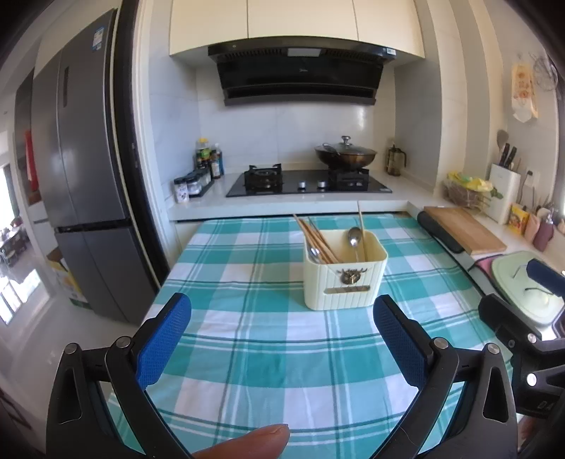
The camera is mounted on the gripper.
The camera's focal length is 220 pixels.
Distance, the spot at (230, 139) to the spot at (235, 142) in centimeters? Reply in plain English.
The distance of the spot at (230, 139) from the spot at (235, 142) is about 4 centimeters.
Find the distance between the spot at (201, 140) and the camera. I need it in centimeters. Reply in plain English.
The spot at (201, 140) has a depth from the camera of 113 centimeters.
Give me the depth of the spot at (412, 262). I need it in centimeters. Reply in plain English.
The spot at (412, 262) has a depth from the camera of 55 centimeters.
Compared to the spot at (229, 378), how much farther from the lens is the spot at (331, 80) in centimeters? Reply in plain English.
Along the viewing axis, the spot at (331, 80) lies beyond the spot at (229, 378) by 63 centimeters.
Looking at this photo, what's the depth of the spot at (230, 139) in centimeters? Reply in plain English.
The estimated depth of the spot at (230, 139) from the camera is 123 centimeters.
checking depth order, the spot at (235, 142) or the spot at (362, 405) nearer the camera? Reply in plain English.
Between the spot at (235, 142) and the spot at (362, 405), the one closer to the camera is the spot at (362, 405).
